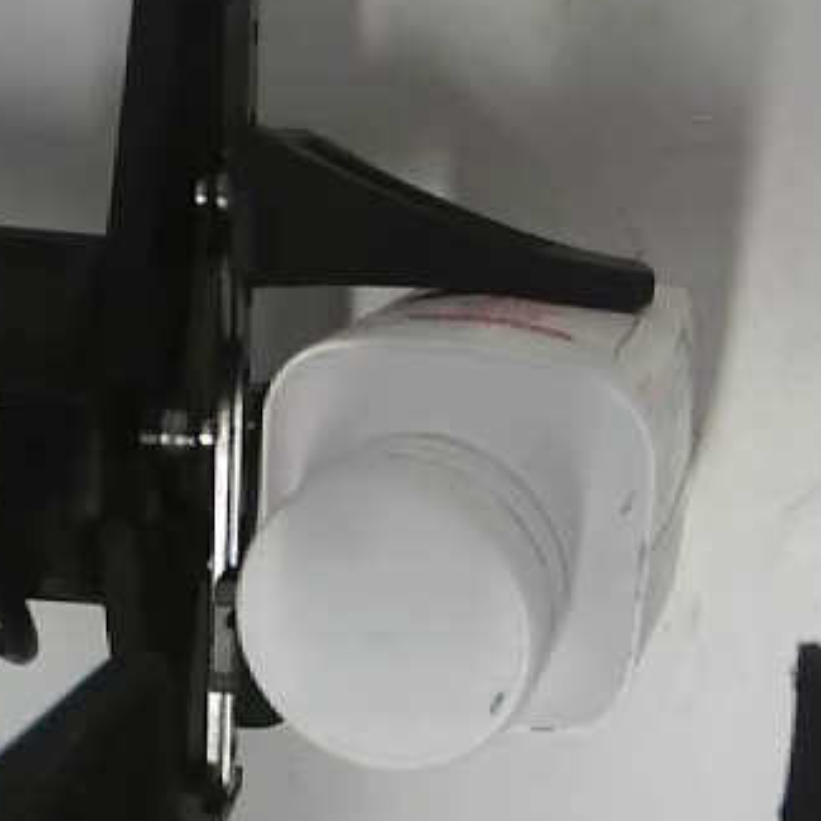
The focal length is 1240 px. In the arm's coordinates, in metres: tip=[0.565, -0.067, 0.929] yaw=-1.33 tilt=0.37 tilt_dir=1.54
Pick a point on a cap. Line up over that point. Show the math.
Cap: pixel (397, 599)
Spot straight below the gripper: (626, 535)
Error right in the picture ≈ -0.022 m
Error up in the picture ≈ -0.002 m
Picture right, in the arm's axes = (cos(yaw), sin(yaw)) = (cos(-1.33), sin(-1.33)) = (0.238, -0.971)
Picture up, in the arm's axes = (-sin(yaw), cos(yaw)) = (0.971, 0.238)
Move = error right × picture right + error up × picture up = -0.022 × (0.238, -0.971) + (-0.002) × (0.971, 0.238) = (-0.007, 0.021) m
Goal = tip + move = (0.565, -0.067) + (-0.007, 0.021) = (0.558, -0.046) m
Length of the move = √((-0.007)² + 0.021²) = 0.022 m
Lined up before the move (within 0.02 m)? 0.022 ≥ 0.02, so no
